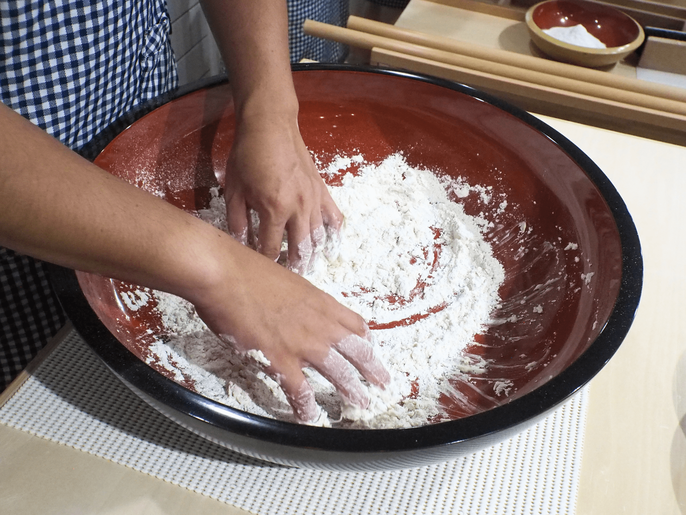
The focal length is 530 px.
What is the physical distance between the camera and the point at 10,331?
0.75m

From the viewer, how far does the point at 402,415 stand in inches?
21.3

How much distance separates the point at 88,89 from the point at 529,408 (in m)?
0.64

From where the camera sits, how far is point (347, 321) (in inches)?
19.6

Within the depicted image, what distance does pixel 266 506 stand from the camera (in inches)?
19.0

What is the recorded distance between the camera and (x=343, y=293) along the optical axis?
0.70 meters

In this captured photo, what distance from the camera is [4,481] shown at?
48cm

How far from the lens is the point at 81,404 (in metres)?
0.55

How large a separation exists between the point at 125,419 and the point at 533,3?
150cm

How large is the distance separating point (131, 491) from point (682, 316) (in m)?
0.67

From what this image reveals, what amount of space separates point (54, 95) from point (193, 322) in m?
0.33

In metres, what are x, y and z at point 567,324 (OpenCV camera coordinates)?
(0.24, 0.07, 0.57)

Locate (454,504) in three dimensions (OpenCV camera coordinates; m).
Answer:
(0.10, 0.23, 0.50)

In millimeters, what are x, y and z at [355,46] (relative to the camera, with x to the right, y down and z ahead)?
(27, -442, 1116)

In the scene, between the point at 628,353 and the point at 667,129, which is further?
the point at 667,129

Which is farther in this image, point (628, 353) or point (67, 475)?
point (628, 353)

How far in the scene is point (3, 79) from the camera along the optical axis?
61 cm

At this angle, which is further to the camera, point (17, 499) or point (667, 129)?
point (667, 129)

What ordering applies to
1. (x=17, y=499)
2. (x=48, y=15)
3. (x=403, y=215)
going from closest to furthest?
(x=17, y=499)
(x=48, y=15)
(x=403, y=215)

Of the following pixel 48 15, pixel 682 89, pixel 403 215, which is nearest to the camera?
pixel 48 15

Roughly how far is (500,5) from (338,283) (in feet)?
3.67

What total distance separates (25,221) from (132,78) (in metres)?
0.47

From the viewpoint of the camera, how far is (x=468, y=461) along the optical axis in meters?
0.53
